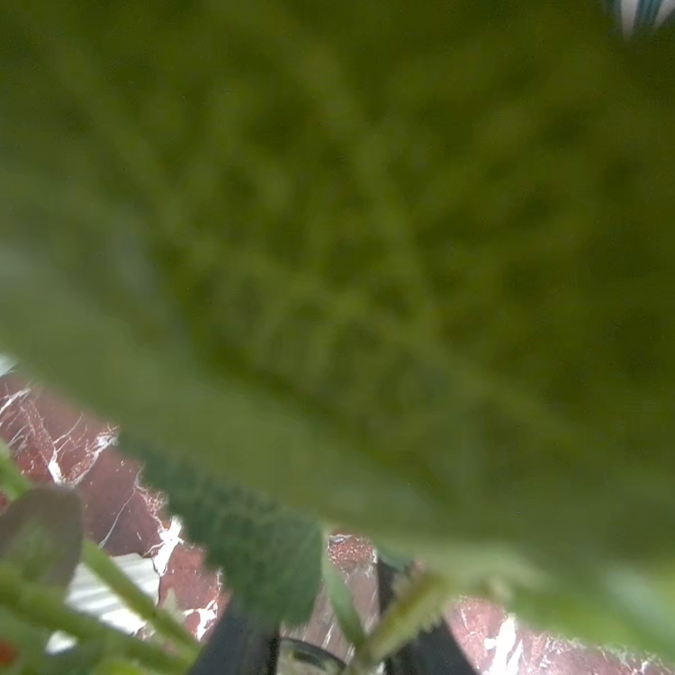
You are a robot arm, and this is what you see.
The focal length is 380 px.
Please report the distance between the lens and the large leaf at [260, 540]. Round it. roughly 0.06 meters
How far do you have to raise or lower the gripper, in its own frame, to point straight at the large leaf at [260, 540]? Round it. 0.04 meters up
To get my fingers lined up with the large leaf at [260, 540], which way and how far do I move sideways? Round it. 0.01 meters left
